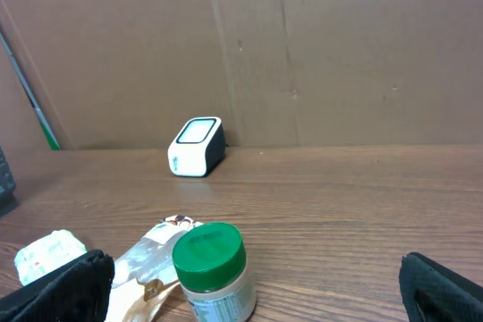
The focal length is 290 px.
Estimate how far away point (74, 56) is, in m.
0.763
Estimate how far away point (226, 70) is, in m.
0.632
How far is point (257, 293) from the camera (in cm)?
31.1
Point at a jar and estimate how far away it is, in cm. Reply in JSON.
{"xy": [209, 255], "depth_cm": 25.5}
